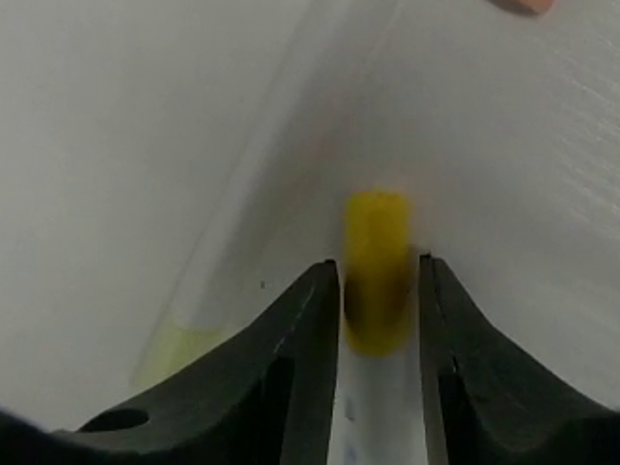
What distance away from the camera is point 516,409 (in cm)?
7.7

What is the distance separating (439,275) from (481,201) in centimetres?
2.0

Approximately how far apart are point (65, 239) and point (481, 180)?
92mm

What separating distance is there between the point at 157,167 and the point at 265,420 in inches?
3.73

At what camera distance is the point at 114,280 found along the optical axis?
0.560ft

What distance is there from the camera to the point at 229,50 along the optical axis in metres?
0.150

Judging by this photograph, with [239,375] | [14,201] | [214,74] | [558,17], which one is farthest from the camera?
[14,201]

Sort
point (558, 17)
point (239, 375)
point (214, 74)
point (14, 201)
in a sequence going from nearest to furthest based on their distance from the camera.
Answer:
point (239, 375) → point (558, 17) → point (214, 74) → point (14, 201)

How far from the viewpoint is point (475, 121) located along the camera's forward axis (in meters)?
0.139

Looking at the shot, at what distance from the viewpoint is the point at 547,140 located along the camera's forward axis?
0.136m

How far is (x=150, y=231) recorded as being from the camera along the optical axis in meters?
0.165

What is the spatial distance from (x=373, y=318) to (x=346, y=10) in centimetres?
6.0

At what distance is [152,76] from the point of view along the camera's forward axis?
0.514ft

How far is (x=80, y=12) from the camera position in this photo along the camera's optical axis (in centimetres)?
15.8

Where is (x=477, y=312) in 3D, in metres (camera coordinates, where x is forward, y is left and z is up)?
(0.113, -0.026, -0.012)

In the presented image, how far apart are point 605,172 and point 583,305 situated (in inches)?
1.04

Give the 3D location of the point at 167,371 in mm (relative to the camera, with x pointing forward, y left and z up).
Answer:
(171, 31, -30)

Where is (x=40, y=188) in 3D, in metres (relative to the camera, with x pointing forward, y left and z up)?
(0.171, 0.058, 0.010)

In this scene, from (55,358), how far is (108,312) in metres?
0.018

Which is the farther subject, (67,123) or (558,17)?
(67,123)

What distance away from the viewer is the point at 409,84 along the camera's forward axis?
0.141m

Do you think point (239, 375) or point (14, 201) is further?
point (14, 201)

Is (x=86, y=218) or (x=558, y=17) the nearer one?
(x=558, y=17)
